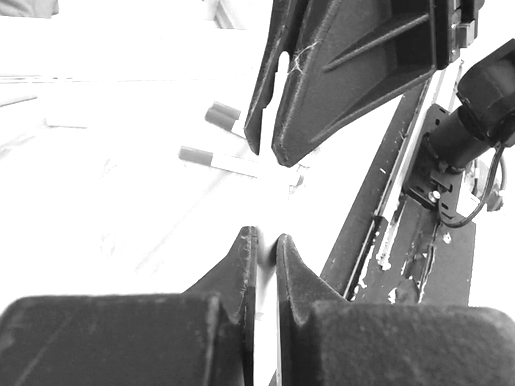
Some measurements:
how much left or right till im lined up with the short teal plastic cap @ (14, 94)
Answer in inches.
8.4 to the left

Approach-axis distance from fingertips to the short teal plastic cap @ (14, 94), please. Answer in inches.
6.3

